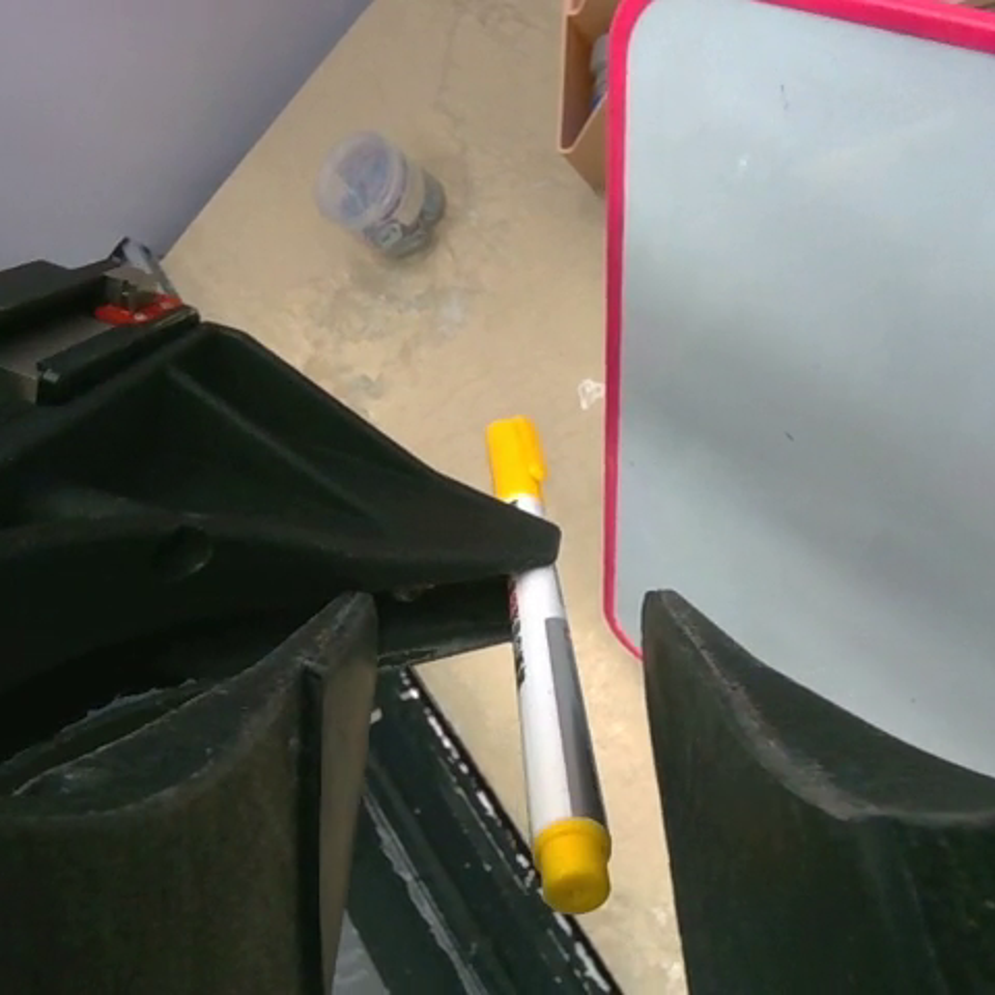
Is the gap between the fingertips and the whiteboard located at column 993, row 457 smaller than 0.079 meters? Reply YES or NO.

NO

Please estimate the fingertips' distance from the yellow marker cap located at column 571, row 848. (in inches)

The yellow marker cap located at column 571, row 848 is 1.7 inches away.

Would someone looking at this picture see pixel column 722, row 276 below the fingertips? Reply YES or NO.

NO.

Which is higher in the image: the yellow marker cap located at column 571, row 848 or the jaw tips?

In the image, the jaw tips appear higher than the yellow marker cap located at column 571, row 848.

